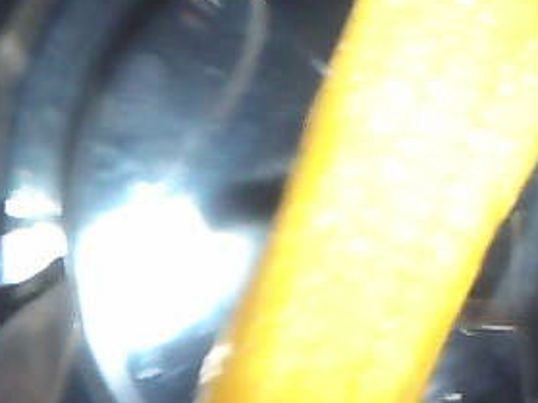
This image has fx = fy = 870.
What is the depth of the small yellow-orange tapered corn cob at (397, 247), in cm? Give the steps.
Physical size ≈ 3.0 cm
Edges: (285, 193), (472, 283)
Apparent size = sqrt((472 - 285)^2 + (283 - 193)^2) = 208 px
Distance from the camera = focal length * physical size / apparent size = 870 * 3.0 / 208 = 12.5 cm
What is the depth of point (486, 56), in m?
0.120
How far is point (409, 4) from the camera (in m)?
0.121
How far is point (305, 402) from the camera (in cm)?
12.2
